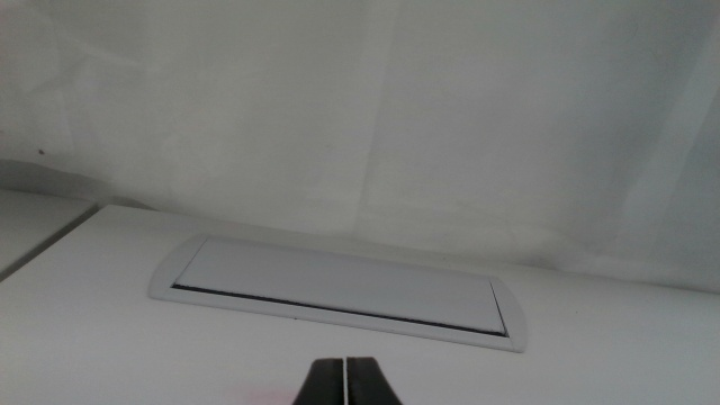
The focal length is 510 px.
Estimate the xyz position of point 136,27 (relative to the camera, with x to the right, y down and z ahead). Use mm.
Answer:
(-217, -169, 487)

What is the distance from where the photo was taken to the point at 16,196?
1.862 feet

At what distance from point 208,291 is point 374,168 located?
0.205m

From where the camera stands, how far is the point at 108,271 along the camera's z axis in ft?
1.460

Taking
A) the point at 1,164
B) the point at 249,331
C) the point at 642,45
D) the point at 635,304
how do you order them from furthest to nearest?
the point at 1,164 > the point at 635,304 > the point at 642,45 > the point at 249,331

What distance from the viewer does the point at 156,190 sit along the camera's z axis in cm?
56.8

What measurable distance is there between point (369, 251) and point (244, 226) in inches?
5.58

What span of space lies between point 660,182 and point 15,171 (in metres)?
0.696

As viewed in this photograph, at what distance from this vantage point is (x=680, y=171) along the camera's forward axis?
514 mm

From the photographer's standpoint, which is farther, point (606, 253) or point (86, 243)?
point (606, 253)

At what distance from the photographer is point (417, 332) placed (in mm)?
422

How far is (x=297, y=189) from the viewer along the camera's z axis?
55.0 centimetres

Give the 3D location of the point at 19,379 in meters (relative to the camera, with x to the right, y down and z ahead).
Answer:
(-0.218, 0.110, 0.321)

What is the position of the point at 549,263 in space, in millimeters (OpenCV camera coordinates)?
(205, 65, 569)

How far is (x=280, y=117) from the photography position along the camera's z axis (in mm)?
514

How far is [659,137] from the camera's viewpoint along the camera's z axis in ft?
1.631

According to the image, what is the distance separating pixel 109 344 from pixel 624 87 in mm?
484

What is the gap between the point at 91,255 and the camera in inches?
18.36

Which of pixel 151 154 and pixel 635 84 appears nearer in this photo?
pixel 635 84

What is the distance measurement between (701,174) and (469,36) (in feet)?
0.913

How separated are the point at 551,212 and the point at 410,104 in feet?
0.633

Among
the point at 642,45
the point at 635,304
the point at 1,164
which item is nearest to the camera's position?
the point at 642,45
